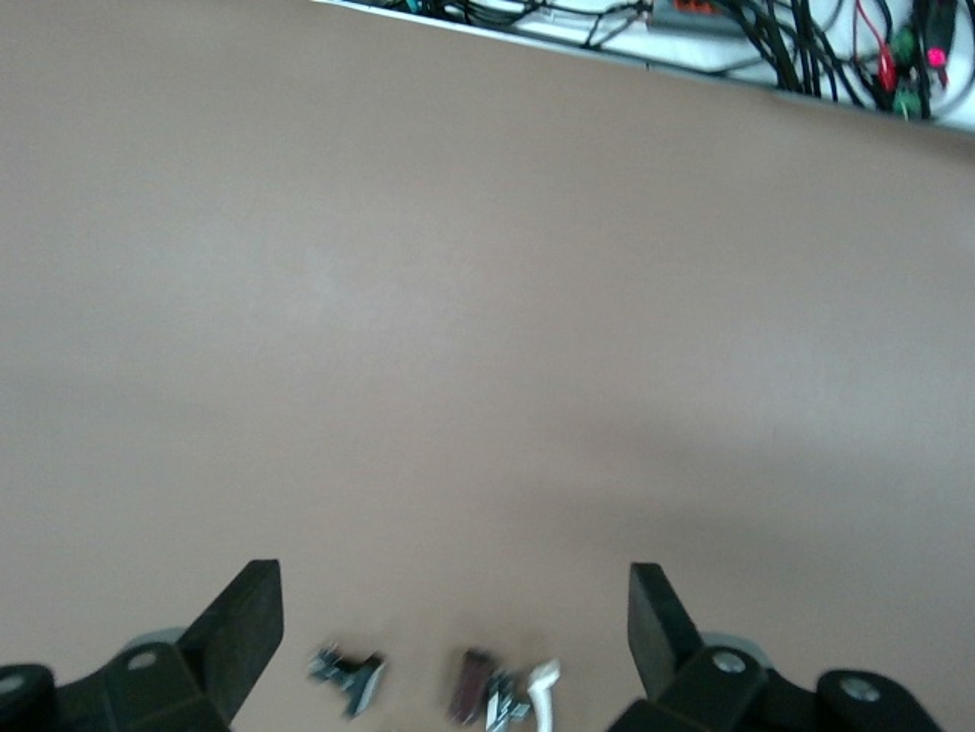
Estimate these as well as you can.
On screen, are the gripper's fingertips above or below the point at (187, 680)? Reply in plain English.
The gripper's fingertips appear above the point at (187, 680) in the picture.
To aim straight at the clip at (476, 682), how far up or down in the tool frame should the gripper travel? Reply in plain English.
Target offset 26.0 cm down.
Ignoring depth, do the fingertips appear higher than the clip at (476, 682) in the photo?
Yes.
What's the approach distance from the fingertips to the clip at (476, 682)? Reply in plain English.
Around 36.4 cm to go.
